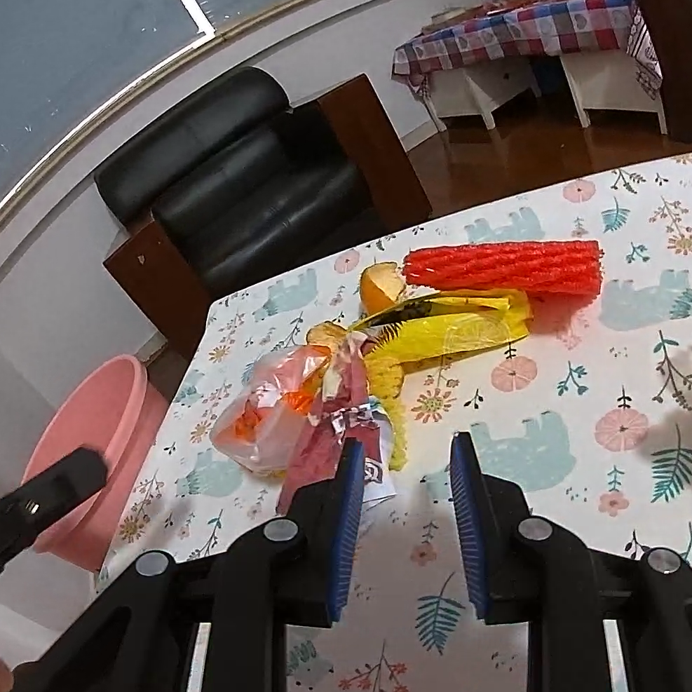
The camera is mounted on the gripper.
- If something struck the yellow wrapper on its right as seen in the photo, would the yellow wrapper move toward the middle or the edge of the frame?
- the middle
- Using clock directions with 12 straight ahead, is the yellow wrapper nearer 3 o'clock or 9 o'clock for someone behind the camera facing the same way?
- 3 o'clock
